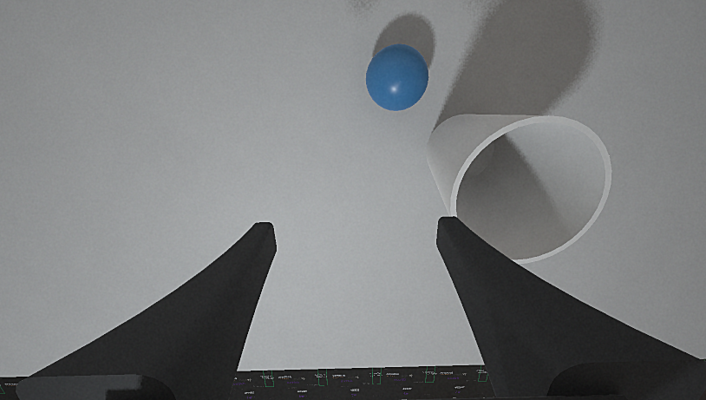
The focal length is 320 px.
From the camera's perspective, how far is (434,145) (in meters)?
0.230

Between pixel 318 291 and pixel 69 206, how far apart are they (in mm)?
231

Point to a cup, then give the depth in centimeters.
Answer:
(520, 180), 22.2 centimeters

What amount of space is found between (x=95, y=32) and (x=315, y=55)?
155 mm

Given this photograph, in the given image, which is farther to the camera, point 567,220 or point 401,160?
point 401,160

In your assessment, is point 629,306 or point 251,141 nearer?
point 251,141

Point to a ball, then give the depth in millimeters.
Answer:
(397,77), 198 millimeters

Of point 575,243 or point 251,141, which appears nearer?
point 251,141

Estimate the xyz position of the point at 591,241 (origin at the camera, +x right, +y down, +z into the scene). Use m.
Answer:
(0.223, 0.039, 0.296)

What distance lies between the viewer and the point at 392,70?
0.197 metres

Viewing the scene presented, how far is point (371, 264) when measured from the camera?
0.300 metres

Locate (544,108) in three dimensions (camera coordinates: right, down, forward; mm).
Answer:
(150, -72, 248)

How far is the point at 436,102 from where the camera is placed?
0.804ft

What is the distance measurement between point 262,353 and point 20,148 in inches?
11.09

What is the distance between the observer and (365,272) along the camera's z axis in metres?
0.303

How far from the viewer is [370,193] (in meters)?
0.273

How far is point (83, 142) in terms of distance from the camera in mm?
251

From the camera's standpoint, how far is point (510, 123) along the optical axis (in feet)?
0.491

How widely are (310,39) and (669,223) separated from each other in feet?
1.159
